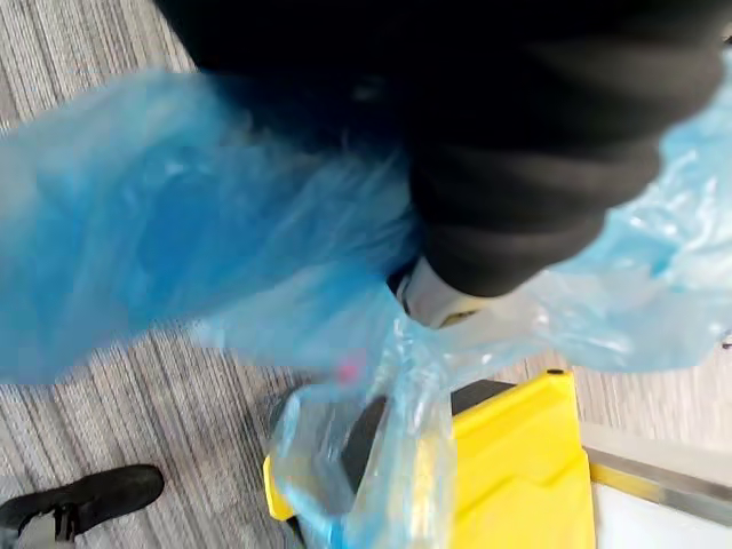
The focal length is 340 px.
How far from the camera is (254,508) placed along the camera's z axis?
1.885 ft

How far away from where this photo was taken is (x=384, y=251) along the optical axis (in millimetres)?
96

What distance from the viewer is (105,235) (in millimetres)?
75

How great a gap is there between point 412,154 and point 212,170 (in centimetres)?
4.3

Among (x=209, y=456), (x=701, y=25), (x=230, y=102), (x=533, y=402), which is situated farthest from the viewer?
(x=209, y=456)

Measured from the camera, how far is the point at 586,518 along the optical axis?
420 millimetres

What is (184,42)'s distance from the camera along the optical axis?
0.209 ft

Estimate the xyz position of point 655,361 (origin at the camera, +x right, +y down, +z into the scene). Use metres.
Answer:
(0.116, 0.031, 0.143)

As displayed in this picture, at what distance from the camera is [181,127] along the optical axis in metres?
0.069

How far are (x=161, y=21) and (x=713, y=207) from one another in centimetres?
69.3

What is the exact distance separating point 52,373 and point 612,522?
61.9 centimetres

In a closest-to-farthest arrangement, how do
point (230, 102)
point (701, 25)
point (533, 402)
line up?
point (701, 25) < point (230, 102) < point (533, 402)

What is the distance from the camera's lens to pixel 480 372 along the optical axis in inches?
5.83

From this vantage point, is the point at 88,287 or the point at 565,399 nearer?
the point at 88,287

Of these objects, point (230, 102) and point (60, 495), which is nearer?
point (230, 102)

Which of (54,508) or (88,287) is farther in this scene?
(54,508)

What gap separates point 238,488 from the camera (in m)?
0.560

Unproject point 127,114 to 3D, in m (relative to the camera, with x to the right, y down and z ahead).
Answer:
(-0.049, -0.034, 0.068)

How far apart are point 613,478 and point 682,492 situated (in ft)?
0.225

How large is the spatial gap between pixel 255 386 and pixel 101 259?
552mm

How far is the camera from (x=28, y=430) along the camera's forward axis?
421 mm

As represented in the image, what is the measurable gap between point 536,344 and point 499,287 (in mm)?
61

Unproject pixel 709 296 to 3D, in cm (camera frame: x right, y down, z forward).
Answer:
(12.5, 0.4, 12.9)
